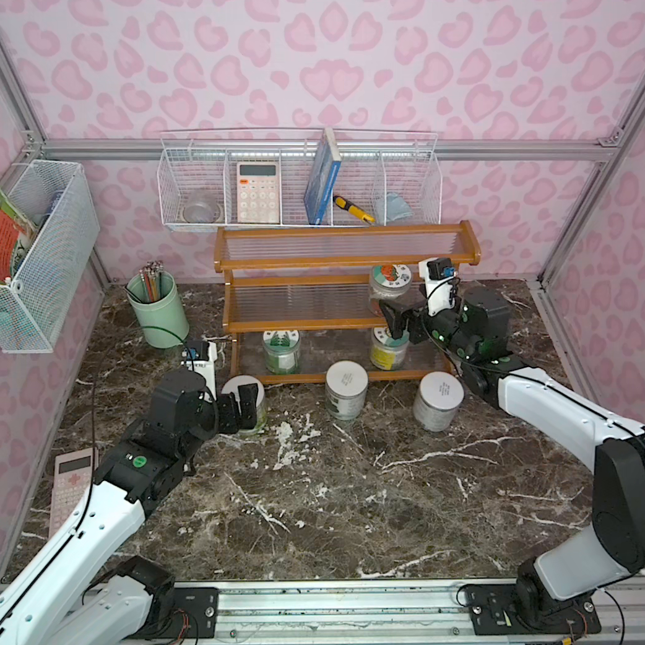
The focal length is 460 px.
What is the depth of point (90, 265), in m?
1.195
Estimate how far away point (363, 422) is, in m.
0.970
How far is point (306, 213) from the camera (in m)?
1.012
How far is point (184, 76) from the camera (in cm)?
88.8
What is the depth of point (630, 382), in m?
0.978
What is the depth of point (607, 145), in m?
0.955
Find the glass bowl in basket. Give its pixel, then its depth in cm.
(195, 212), 98.0 cm
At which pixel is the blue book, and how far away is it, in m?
(320, 184), 0.905 m
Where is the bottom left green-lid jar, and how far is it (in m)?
(281, 347), 0.972 m
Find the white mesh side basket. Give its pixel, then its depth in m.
(24, 313), 0.740 m
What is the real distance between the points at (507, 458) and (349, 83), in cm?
79.6
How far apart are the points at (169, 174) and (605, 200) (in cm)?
96.9
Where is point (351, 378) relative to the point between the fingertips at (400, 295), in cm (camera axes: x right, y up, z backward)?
-8.7, -16.3, -5.0
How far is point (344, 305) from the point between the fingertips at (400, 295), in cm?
26.9
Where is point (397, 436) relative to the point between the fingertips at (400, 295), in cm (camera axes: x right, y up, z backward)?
0.9, -28.5, -7.9
